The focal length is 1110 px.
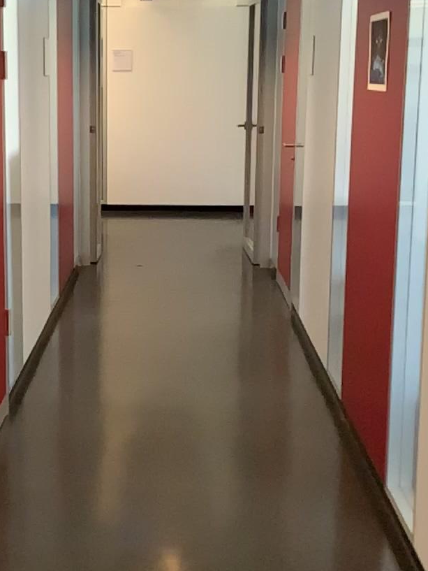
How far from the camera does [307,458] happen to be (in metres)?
4.57

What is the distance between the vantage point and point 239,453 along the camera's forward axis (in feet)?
15.0

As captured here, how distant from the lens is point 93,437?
4.70m

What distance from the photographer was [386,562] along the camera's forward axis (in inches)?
143

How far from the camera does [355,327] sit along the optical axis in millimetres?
4498

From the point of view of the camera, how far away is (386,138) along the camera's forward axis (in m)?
4.16

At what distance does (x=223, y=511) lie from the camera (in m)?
4.00
